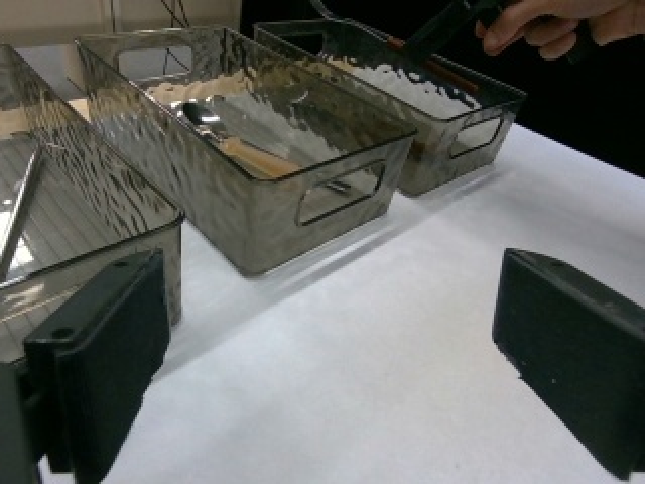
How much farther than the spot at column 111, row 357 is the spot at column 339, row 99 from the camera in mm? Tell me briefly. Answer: Around 305 mm deeper.
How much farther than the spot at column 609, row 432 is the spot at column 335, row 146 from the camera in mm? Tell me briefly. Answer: Around 321 mm deeper.
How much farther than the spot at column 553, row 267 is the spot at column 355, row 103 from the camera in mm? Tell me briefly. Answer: Around 271 mm deeper.
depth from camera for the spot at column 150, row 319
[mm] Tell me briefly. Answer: Roughly 83 mm.
